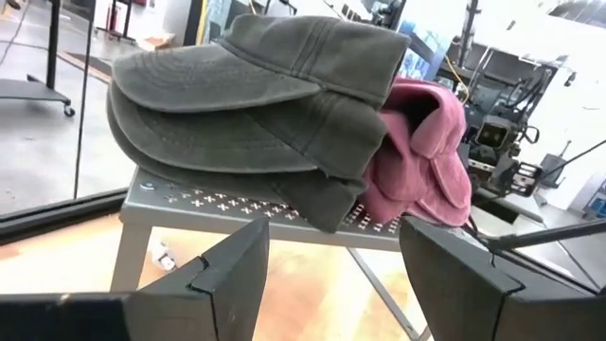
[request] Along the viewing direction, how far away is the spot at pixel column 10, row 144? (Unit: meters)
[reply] 1.923
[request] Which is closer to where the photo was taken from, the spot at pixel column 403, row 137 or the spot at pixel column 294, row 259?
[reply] spot at pixel column 403, row 137
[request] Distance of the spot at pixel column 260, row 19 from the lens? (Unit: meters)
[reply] 0.211
